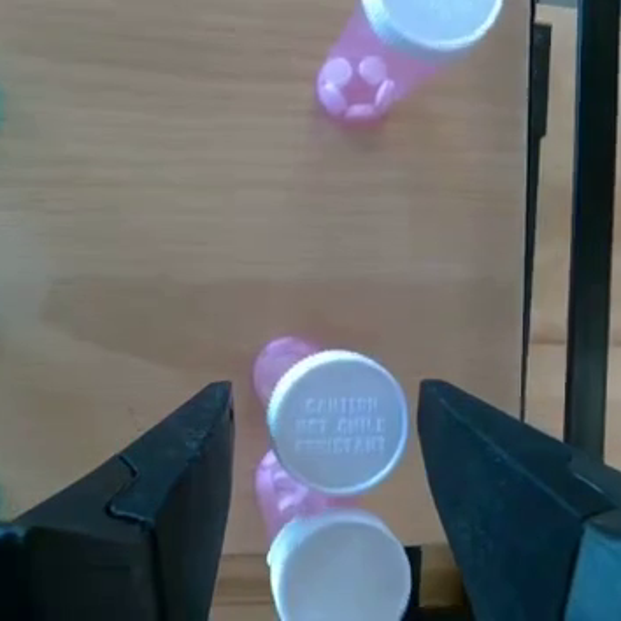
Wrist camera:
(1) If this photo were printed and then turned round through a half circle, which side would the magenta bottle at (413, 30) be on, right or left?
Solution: Left
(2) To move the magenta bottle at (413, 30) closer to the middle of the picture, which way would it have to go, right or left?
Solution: Left
